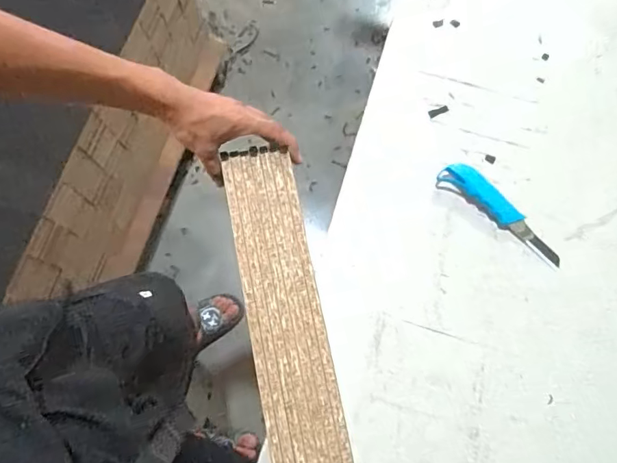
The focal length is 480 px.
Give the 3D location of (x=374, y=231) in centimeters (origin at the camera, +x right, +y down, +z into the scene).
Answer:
(9.2, 0.0, 66.3)

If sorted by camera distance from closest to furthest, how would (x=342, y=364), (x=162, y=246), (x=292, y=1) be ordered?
(x=342, y=364) < (x=162, y=246) < (x=292, y=1)

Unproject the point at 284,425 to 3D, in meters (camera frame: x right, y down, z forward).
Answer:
(-0.026, 0.210, 0.515)

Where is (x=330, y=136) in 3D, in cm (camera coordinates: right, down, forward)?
(7.1, -30.8, 154.4)

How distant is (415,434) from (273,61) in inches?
52.54

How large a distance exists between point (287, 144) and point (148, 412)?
1.205ft

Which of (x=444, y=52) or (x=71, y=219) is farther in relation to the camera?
(x=71, y=219)

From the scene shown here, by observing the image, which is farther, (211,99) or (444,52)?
(444,52)

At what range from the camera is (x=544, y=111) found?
701 millimetres

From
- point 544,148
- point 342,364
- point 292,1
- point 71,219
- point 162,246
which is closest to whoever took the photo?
point 342,364

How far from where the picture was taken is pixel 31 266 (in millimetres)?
991

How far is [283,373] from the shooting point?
1.735 ft

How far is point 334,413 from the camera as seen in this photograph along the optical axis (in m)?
0.52

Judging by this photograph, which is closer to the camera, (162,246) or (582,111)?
(582,111)

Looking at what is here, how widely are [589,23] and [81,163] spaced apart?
0.99 m

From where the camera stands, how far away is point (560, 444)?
581 millimetres

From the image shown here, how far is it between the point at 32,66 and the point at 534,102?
2.124 feet

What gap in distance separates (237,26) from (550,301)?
1.42m

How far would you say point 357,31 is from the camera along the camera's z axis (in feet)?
5.41

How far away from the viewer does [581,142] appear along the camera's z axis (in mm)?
686

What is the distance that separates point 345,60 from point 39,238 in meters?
1.10

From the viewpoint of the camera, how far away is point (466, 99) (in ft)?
2.33

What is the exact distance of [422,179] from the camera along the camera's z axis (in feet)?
2.21
